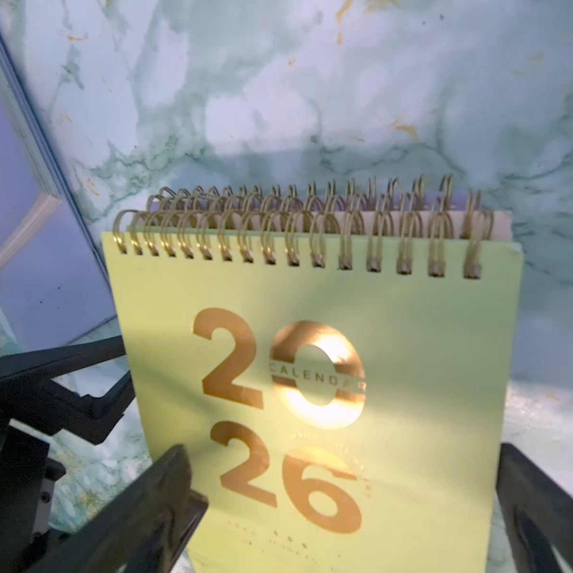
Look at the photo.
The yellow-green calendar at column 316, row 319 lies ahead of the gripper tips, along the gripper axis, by 2.1cm.
